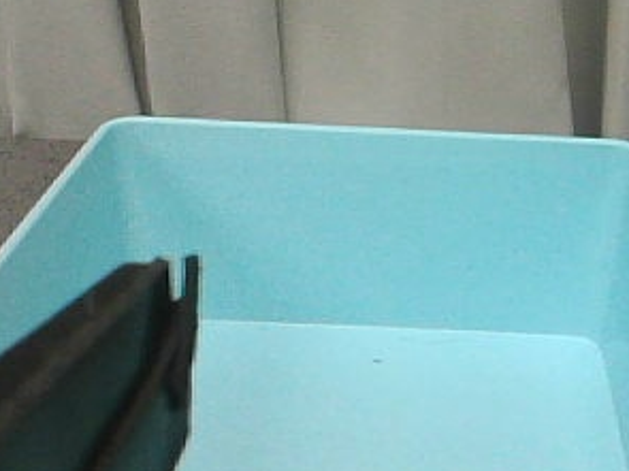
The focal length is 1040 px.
| pixel [301, 90] depth value | 70 centimetres |
| pixel [263, 348] → pixel [24, 156] length | 27 centimetres |
| pixel [263, 348] distance from lens | 50 centimetres |
| Euclidean pixel [111, 365]–pixel [297, 290] | 41 centimetres |
| pixel [598, 440] depth (from camera) | 44 centimetres |
| further back: pixel [24, 156] or pixel [297, 290] | pixel [24, 156] |
| camera-to-pixel [111, 365] distance | 10 centimetres |
| pixel [421, 11] observed depth | 65 centimetres |
